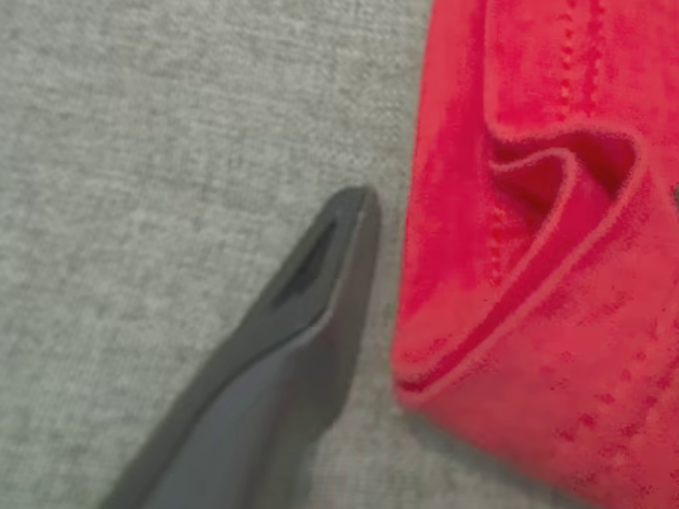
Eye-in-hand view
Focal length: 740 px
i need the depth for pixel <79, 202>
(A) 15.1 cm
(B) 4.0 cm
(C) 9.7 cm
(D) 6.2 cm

(C) 9.7 cm

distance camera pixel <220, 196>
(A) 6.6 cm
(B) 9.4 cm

(B) 9.4 cm

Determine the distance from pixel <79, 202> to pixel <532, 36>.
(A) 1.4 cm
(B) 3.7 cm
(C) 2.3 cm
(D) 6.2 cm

(D) 6.2 cm

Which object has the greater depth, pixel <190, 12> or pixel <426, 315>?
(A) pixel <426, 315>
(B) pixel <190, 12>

(B) pixel <190, 12>

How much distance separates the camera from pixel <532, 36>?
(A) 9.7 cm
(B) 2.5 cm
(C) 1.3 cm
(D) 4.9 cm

(A) 9.7 cm

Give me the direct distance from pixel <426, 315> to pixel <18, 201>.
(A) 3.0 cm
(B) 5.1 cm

(B) 5.1 cm

